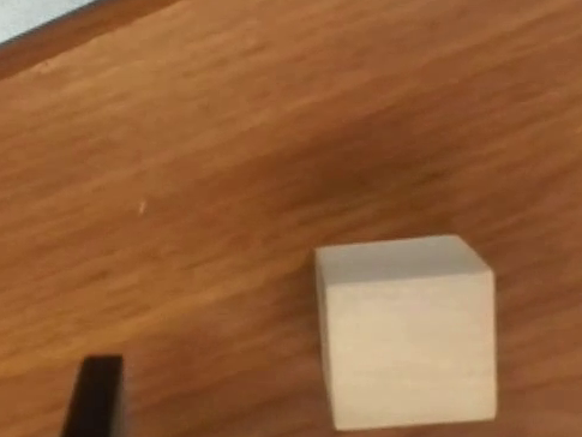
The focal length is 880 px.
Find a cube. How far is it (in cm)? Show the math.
Position in the image: (402, 288)
Edges: (322, 339), (495, 325)
Apparent size = sqrt((495 - 322)**2 + (339 - 325)**2) = 174 px
Actual size ~ 3.0 cm
Depth = focal length * actual size / apparent size = 880 * 3.0 / 174 = 15.2 cm
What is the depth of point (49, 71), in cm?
17.8
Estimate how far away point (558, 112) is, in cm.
17.4
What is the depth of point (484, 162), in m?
0.178
